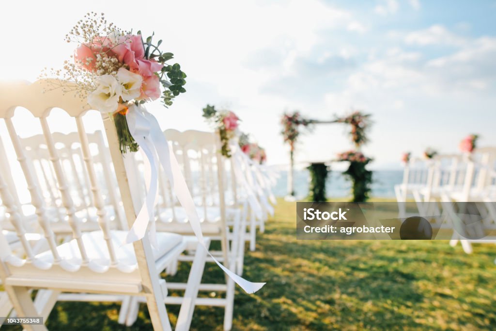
Q: Compute the real length of the chair seat at (102, 251). Measure in inches. Reply in plain English.
A: close to 16.9 in
Q: distance from camera to the chair seat at (102, 251)? Measure in inches. Reply in plain English.
A: 31.8 in.
Q: What's the z-distance of the white ribbon at (177, 180) from the camera? Measure in inches. Reply in plain English.
A: Roughly 27.2 in from the viewpoint.
